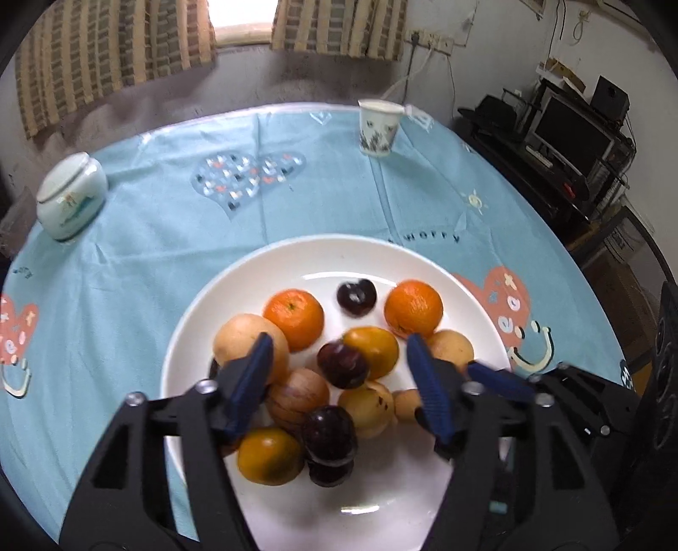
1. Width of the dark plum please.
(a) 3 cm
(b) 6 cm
(a)
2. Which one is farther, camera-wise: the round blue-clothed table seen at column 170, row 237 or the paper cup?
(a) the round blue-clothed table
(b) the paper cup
(b)
